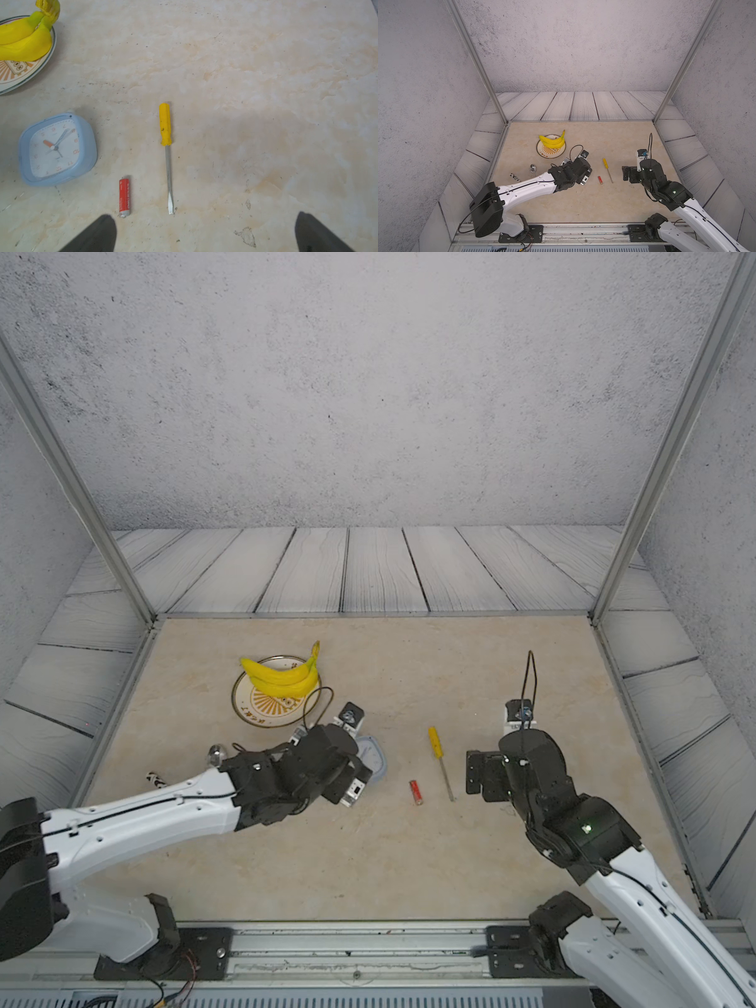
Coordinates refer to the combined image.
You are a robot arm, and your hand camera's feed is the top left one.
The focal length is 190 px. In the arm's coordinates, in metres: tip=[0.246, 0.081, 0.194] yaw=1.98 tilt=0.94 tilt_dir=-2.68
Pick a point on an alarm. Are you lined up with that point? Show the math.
Alarm: at (57, 150)
Spot straight below the gripper: (215, 214)
Gap right in the picture: about -0.225 m
Gap up in the picture: about 0.074 m
Picture right, in the arm's axes = (cos(yaw), sin(yaw)) = (cos(1.98), sin(1.98)) = (-0.398, 0.917)
Picture up, in the arm's axes = (-sin(yaw), cos(yaw)) = (-0.917, -0.398)
Move = gap right * picture right + gap up * picture up = -0.225 * (-0.398, 0.917) + 0.074 * (-0.917, -0.398) = (0.022, -0.236) m
New position = tip + move = (0.246, 0.081) + (0.022, -0.236) = (0.268, -0.155) m
Length of the move = sqrt(0.022^2 + (-0.236)^2) = 0.237 m
Lined up (within 0.02 m)? 0.237 >= 0.02, so no
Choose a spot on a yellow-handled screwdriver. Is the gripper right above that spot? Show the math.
Yellow-handled screwdriver: at (166, 125)
Spot straight below the gripper: (215, 214)
Gap right in the picture: about -0.077 m
Gap up in the picture: about 0.117 m
Picture right, in the arm's axes = (cos(yaw), sin(yaw)) = (cos(1.98), sin(1.98)) = (-0.398, 0.917)
Picture up, in the arm's axes = (-sin(yaw), cos(yaw)) = (-0.917, -0.398)
Move = gap right * picture right + gap up * picture up = -0.077 * (-0.398, 0.917) + 0.117 * (-0.917, -0.398) = (-0.077, -0.117) m
New position = tip + move = (0.246, 0.081) + (-0.077, -0.117) = (0.169, -0.036) m
Length of the move = sqrt((-0.077)^2 + (-0.117)^2) = 0.140 m
Lined up (within 0.02 m)? 0.140 >= 0.02, so no
